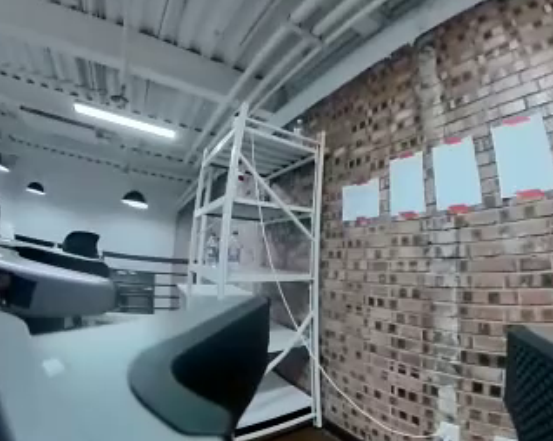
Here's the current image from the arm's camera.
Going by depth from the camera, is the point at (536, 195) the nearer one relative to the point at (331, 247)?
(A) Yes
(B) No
A

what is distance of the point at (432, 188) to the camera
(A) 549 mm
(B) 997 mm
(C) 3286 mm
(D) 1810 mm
B

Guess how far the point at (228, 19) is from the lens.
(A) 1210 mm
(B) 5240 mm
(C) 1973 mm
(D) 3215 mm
C

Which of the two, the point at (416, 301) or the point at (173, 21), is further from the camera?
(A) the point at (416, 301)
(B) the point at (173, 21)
B

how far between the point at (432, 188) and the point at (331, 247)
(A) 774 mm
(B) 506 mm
A

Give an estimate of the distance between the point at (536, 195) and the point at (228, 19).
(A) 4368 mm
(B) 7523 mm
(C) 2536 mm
C

